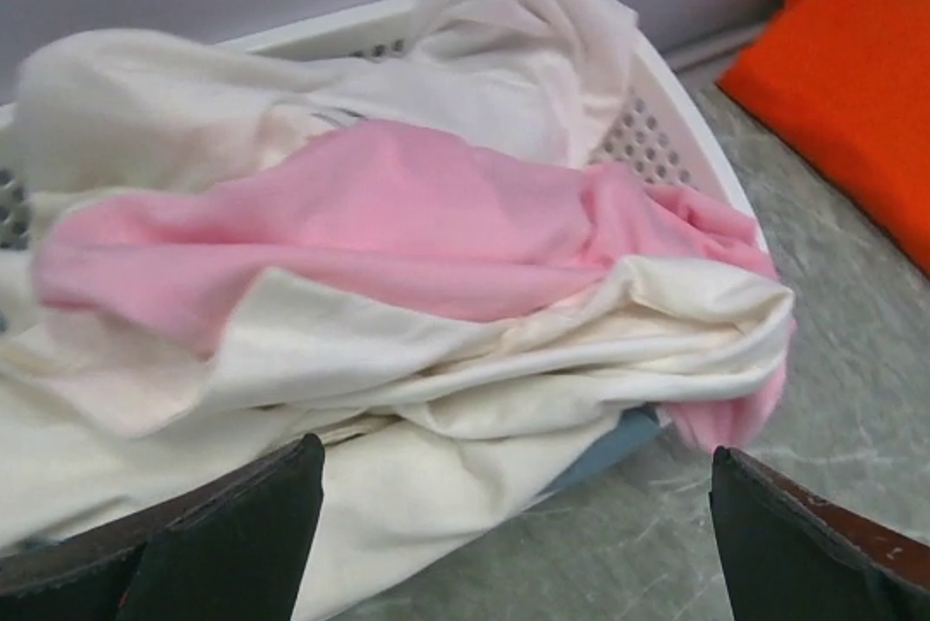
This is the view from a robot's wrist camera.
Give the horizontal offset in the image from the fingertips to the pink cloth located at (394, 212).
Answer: Left: 4.5 centimeters
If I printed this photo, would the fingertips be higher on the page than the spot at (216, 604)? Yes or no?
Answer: Yes
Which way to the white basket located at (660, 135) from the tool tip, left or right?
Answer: Right
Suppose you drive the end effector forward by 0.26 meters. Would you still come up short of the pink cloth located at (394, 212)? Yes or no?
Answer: No
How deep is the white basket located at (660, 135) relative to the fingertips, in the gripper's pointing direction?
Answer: 25.8 centimeters
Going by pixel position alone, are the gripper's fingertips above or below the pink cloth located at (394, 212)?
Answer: Below
